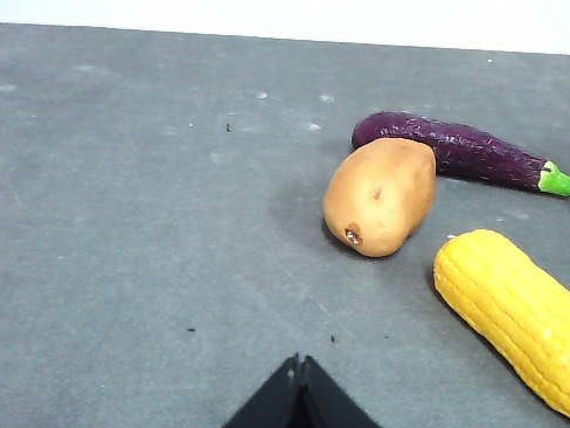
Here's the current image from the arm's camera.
To have a horizontal scan of the image reach the potato before the eggplant, should it begin at the right or left edge?
Answer: left
If objects are stored in an array ordered by image column, with index 0 at the left, which gets index 0: the potato or the eggplant?
Answer: the potato
